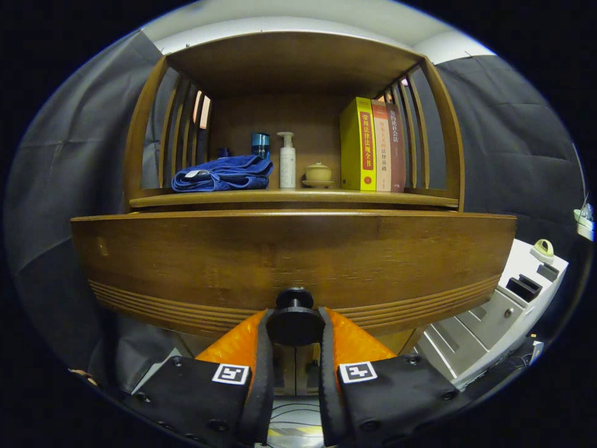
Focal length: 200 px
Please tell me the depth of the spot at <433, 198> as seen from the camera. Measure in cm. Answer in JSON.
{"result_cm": 26.1}

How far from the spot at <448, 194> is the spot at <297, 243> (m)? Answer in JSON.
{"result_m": 0.307}

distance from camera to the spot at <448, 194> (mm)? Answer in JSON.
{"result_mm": 285}

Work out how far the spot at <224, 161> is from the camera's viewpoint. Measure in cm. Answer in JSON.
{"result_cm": 37.5}

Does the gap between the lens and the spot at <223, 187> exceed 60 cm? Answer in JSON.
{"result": false}

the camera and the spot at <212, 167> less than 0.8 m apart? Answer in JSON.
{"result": true}

